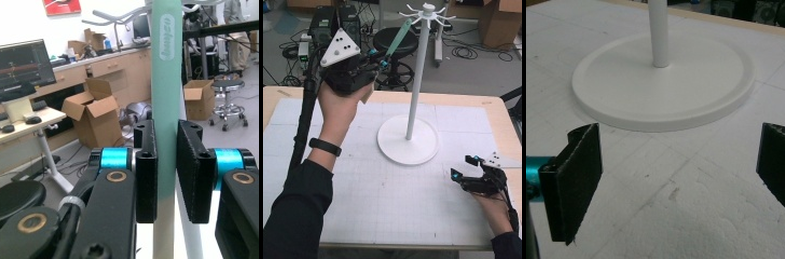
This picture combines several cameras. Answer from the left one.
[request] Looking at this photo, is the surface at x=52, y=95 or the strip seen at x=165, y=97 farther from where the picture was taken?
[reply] surface at x=52, y=95
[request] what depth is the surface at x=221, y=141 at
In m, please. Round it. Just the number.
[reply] 2.02
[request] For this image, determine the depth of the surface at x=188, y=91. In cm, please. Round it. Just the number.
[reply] 241
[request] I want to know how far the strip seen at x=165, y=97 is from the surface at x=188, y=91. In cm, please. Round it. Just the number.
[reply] 242
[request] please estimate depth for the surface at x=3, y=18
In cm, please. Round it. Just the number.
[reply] 240
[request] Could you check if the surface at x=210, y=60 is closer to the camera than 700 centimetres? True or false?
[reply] true
